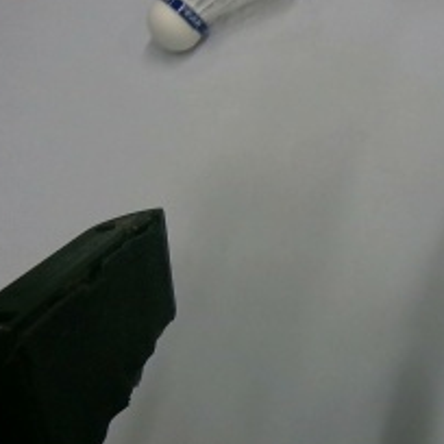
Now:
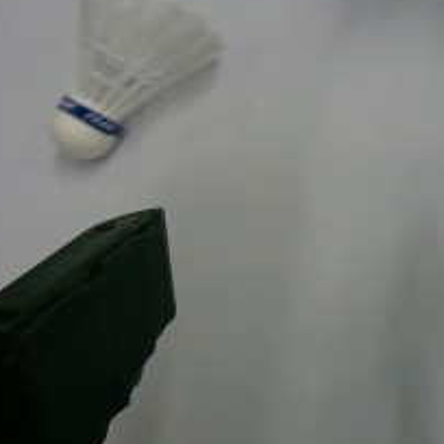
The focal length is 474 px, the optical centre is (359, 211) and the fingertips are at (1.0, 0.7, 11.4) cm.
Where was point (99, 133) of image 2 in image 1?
[188, 28]
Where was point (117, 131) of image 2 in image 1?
[203, 29]
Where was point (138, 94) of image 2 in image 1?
[226, 0]
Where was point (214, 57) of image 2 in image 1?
out of view
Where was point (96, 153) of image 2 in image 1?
[183, 46]
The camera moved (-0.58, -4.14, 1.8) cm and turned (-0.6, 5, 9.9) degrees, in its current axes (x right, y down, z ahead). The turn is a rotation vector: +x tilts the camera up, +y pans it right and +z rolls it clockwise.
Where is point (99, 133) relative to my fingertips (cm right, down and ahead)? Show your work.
Same point in image 1: (188, 28)
Lens distortion: small
With the camera's turn undone = (188, 28) rotated by (0.6, -5, -9.9) degrees = (108, 52)
Disparity in y = 52 - 133 = -81 px
Pixels from centre = 52 - 211 = -159 px
Depth = (focal length * move down - pixels from centre * move ahead) / disparity = (474 * (-4.14) - (-159) * 1.8) / (-81) = (-1962.36 - (-286.2)) / (-81) = -1676.16 / (-81) = 20.7 cm
Right of the camera = (x - centre x) * depth / focal length = (99 - 359) * 20.7 / 474 = -11.4 cm
Down from the camera = (y - centre y) * depth / focal length = (133 - 211) * 20.7 / 474 = -3.4 cm
From the fingertips = (right, down, depth) - fingertips = (-11.4, -3.4, 20.7) - (1.0, 0.7, 11.4) = (-12.4, -4.1, 9.3) cm
Would the fingertips close on that exact spot? no
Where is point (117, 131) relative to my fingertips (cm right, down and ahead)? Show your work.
Same point in image 1: (203, 29)
Lens distortion: small
With the camera's turn undone = (203, 29) rotated by (0.6, -5, -9.9) degrees = (124, 51)
Disparity in y = 51 - 131 = -80 px
Pixels from centre = 51 - 211 = -160 px
Depth = (focal length * move down - pixels from centre * move ahead) / disparity = (474 * (-4.14) - (-160) * 1.8) / (-80) = (-1962.36 - (-288)) / (-80) = -1674.36 / (-80) = 20.9 cm
Right of the camera = (x - centre x) * depth / focal length = (117 - 359) * 20.9 / 474 = -10.7 cm
Down from the camera = (y - centre y) * depth / focal length = (131 - 211) * 20.9 / 474 = -3.5 cm
From the fingertips = (right, down, depth) - fingertips = (-10.7, -3.5, 20.9) - (1.0, 0.7, 11.4) = (-11.7, -4.2, 9.5) cm
Would the fingertips close on that exact spot? no
